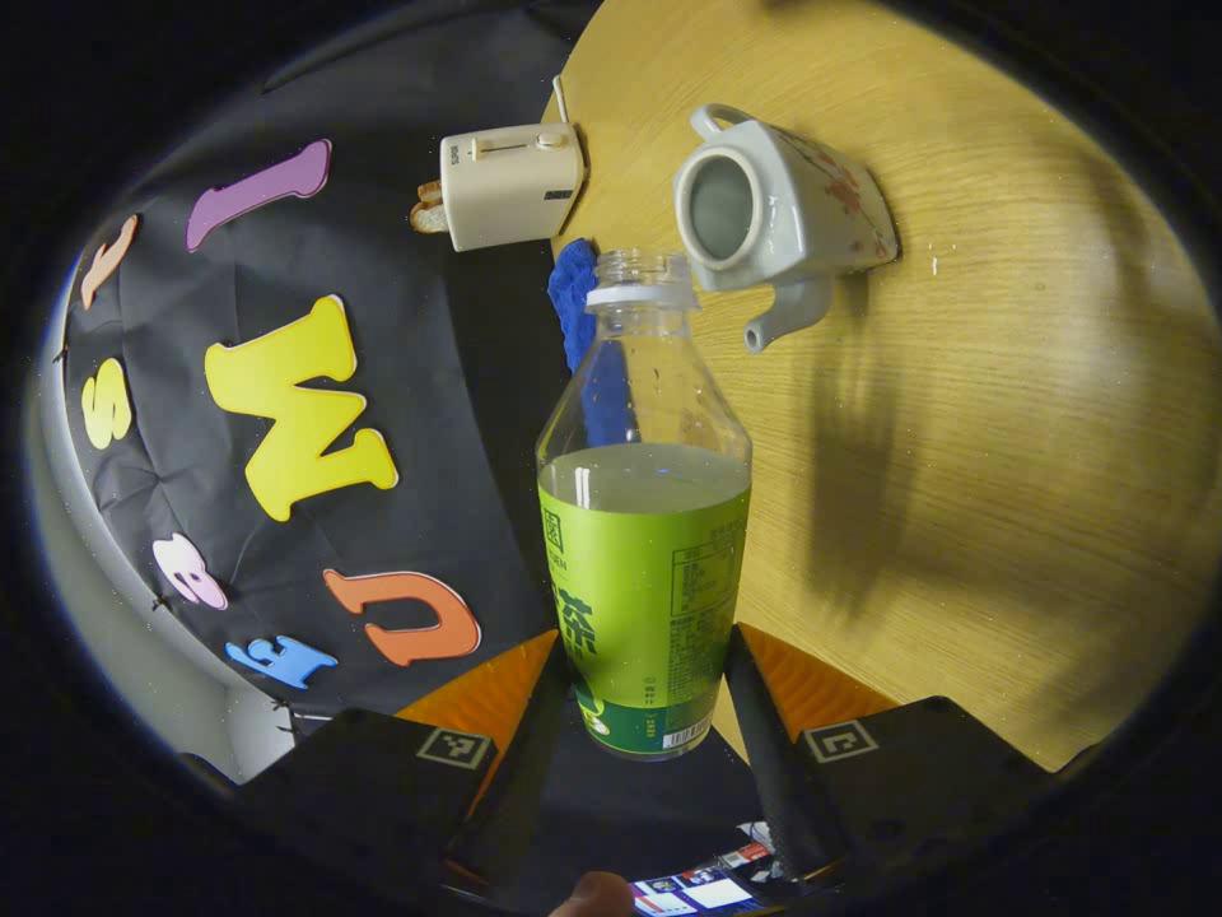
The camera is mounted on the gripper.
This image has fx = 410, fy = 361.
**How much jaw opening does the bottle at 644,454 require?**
5.1 cm

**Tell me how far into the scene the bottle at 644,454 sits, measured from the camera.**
9.1 cm

